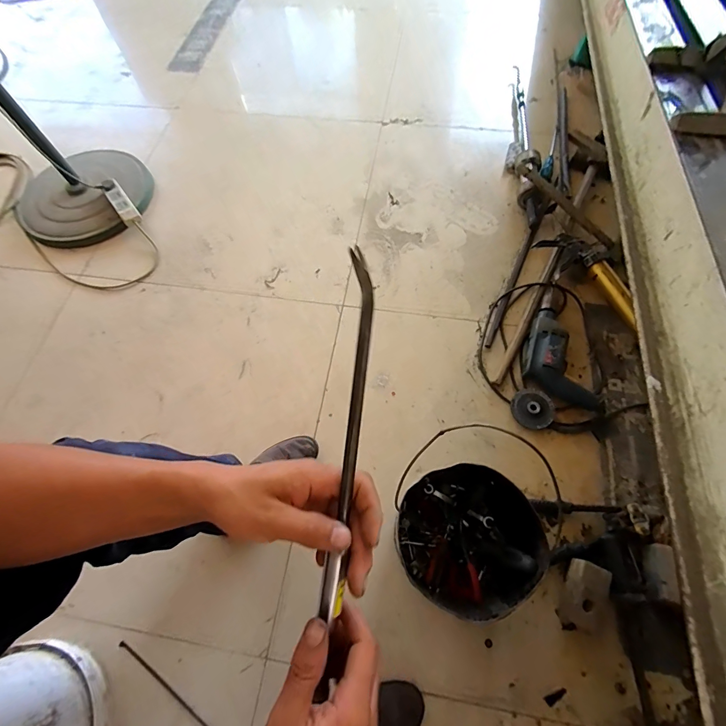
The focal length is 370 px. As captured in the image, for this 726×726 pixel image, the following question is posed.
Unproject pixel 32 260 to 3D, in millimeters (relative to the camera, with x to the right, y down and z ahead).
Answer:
(-1050, -324, 1166)

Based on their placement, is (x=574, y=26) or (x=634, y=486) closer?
(x=634, y=486)

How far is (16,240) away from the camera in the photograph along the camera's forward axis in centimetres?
120.8

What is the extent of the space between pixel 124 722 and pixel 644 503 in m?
1.11

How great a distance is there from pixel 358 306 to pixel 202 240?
555mm

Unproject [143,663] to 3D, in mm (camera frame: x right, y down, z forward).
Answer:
(-425, 580, 709)

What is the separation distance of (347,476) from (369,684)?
14.2 centimetres

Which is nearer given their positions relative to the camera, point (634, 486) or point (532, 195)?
point (634, 486)

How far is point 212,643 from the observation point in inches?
28.20

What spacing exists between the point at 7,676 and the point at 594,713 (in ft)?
3.23

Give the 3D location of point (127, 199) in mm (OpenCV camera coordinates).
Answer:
(-753, -522, 1172)

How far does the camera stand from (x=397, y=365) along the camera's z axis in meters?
0.95

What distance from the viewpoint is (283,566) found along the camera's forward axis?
0.77 m

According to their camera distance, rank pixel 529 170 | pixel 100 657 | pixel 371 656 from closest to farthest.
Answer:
pixel 371 656, pixel 100 657, pixel 529 170

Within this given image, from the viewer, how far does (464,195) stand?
1216 mm

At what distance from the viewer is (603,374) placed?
0.92 meters

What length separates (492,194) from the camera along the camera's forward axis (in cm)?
120.6

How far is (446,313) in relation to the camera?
101.6 centimetres

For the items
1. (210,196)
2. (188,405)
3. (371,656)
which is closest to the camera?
(371,656)

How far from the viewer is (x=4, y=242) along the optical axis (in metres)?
1.20

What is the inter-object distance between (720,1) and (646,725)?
1.60 meters

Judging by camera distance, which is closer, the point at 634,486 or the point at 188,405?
the point at 634,486

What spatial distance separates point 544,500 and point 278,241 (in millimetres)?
1010
